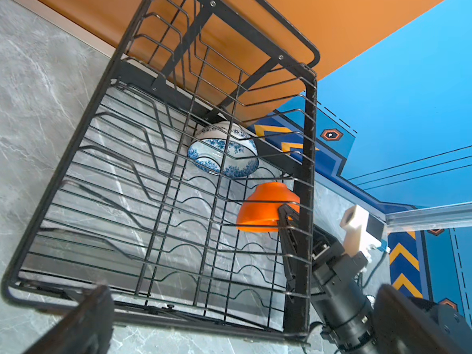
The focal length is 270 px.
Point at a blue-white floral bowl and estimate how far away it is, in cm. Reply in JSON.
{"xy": [240, 154], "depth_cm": 45.1}
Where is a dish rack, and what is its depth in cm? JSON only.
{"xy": [133, 222], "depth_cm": 39.7}
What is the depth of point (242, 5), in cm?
37.1
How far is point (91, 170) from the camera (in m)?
0.38
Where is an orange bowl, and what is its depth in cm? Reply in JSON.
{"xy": [259, 216], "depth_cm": 36.4}
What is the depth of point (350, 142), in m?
0.59
